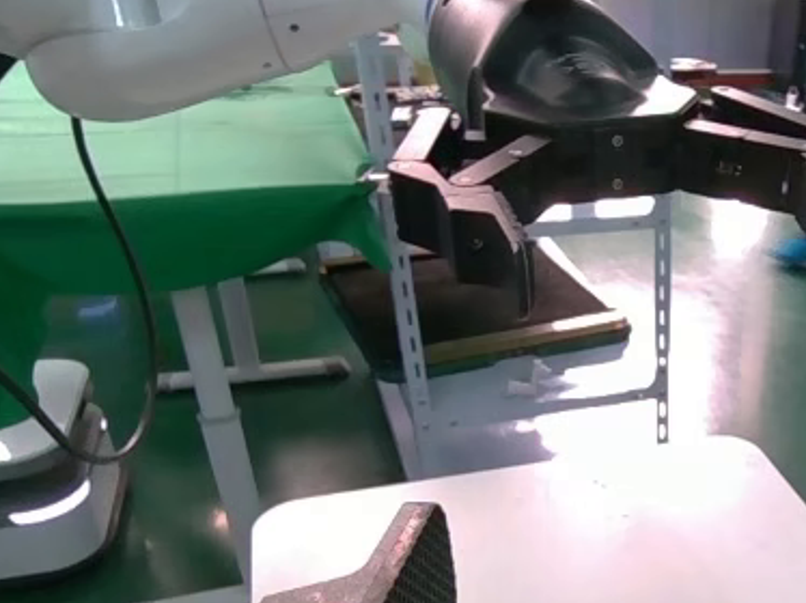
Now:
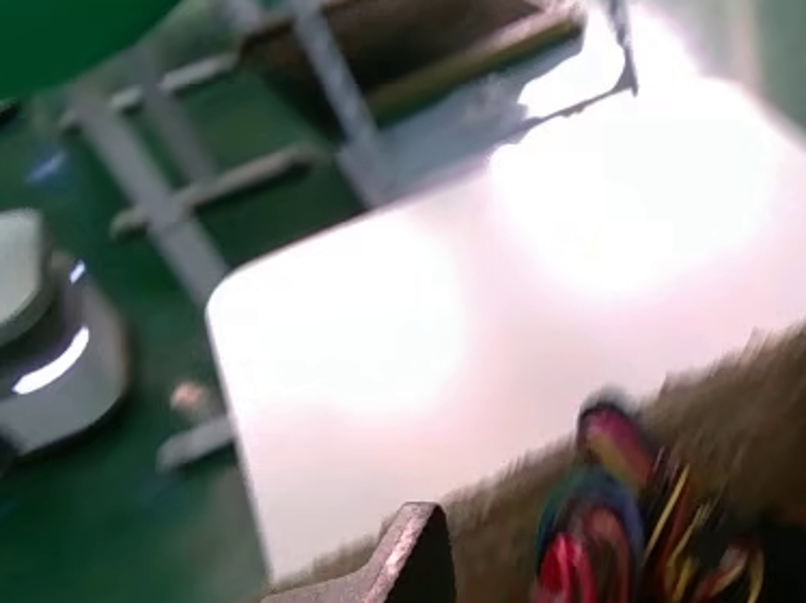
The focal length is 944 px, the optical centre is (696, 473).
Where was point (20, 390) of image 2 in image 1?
[12, 523]
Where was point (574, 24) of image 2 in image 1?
[620, 332]
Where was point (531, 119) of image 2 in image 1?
[566, 400]
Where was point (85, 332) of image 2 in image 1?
[90, 481]
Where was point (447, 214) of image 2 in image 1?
[482, 495]
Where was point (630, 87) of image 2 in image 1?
[659, 399]
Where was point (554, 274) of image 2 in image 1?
[571, 579]
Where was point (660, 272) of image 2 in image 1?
[665, 601]
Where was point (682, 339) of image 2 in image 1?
out of view
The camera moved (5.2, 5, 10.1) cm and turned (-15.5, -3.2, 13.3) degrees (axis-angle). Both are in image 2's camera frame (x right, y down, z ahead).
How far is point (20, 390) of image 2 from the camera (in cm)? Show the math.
Same point in image 1: (12, 523)
Lens distortion: too large to triangulate
Depth ≈ 170.3 cm
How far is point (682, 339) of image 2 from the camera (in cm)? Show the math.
Same point in image 1: out of view, so can't triangulate
Depth ≈ 74.6 cm
